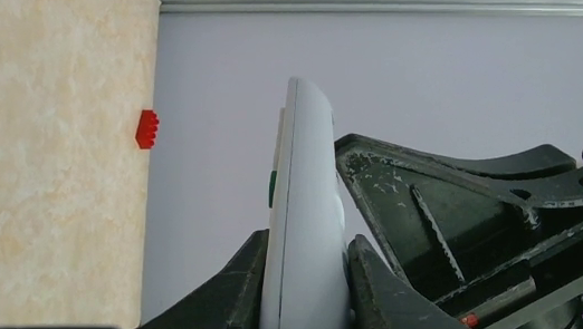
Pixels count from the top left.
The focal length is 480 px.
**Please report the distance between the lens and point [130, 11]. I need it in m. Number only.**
0.805

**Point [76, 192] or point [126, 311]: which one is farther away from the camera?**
point [126, 311]

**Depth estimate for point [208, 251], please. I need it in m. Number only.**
0.918

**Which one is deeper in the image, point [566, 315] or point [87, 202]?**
point [87, 202]

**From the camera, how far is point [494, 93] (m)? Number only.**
0.963

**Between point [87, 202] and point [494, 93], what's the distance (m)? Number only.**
0.774

